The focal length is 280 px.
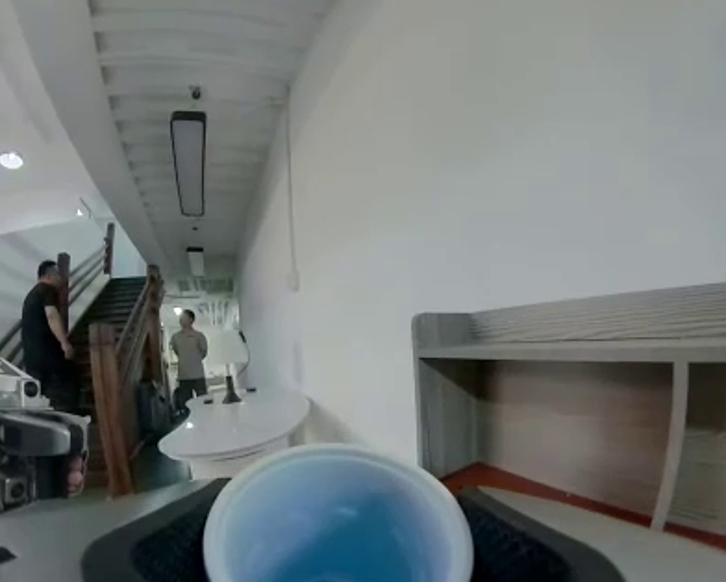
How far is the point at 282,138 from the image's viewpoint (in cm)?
173.3

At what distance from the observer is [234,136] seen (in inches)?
77.36

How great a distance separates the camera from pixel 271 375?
6.542 ft

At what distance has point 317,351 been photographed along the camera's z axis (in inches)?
44.83

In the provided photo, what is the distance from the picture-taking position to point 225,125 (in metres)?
1.836

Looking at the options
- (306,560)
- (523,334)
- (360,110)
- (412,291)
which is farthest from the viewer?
(360,110)

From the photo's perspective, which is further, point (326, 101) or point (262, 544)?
point (326, 101)

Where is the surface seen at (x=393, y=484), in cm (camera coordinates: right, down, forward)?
(1.1, 6.5, 8.0)

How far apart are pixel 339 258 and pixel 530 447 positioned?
78.4 centimetres

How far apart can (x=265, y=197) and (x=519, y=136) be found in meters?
2.069

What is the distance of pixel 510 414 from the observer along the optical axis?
388mm

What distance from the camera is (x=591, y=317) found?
0.952 feet

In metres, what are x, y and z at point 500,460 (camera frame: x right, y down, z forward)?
(0.236, 0.270, 0.381)

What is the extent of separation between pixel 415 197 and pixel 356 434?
28.31 inches

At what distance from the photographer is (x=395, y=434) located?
649mm

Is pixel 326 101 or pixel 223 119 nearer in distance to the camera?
pixel 326 101

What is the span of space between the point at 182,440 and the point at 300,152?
4.477 feet

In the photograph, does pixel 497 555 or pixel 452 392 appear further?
pixel 452 392

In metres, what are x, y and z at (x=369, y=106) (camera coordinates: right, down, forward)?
(0.023, -0.561, 0.812)

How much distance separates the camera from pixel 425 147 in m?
0.601

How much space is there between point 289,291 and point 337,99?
0.943m

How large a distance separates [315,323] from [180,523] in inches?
44.38

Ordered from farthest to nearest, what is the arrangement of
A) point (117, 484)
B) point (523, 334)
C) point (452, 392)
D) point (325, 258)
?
point (117, 484), point (325, 258), point (452, 392), point (523, 334)
